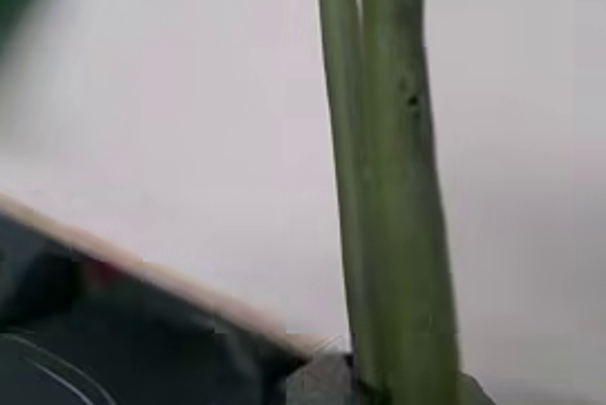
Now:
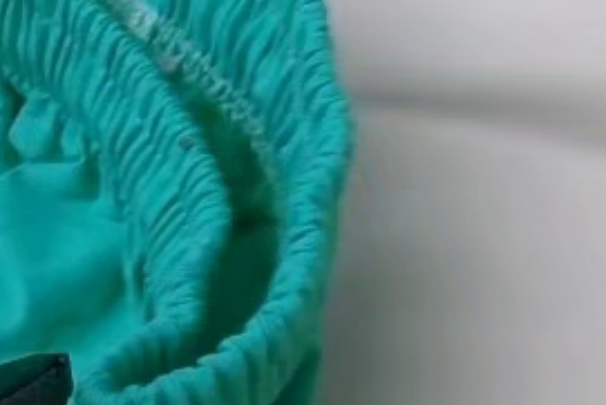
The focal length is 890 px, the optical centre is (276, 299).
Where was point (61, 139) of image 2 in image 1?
out of view
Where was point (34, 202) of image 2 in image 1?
out of view
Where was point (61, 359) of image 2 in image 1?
on the gripper
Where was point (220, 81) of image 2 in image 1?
out of view
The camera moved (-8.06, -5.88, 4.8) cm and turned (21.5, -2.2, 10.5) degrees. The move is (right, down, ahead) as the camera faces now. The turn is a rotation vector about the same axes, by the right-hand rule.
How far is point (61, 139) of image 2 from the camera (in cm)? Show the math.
Same point in image 1: out of view, so can't triangulate
Depth: about 13.8 cm
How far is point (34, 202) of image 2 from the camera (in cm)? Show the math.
Same point in image 1: out of view, so can't triangulate
Depth: about 13.7 cm
